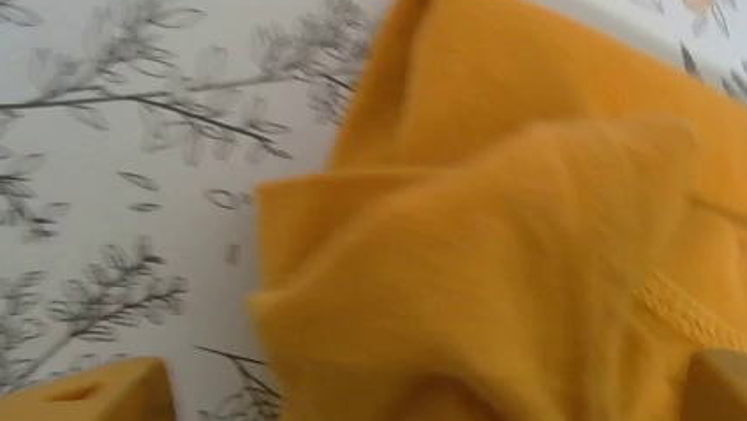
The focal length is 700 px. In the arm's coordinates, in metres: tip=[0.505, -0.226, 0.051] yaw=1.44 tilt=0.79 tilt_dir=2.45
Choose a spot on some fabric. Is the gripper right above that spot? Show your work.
Fabric: pixel (543, 215)
Going straight down, the gripper lands at: (425, 390)
Error right in the picture ≈ 0.013 m
Error up in the picture ≈ 0.023 m
Picture right, in the arm's axes = (cos(yaw), sin(yaw)) = (cos(1.44), sin(1.44)) = (0.130, 0.991)
Picture up, in the arm's axes = (-sin(yaw), cos(yaw)) = (-0.991, 0.130)
Move = error right · picture right + error up · picture up = 0.013 · (0.130, 0.991) + 0.023 · (-0.991, 0.130) = (-0.021, 0.016) m
Target = tip + move = (0.505, -0.226) + (-0.021, 0.016) = (0.484, -0.210) m
Length of the move = √((-0.021)² + 0.016²) = 0.026 m
Lined up (within 0.02 m)? 0.026 ≥ 0.02, so no
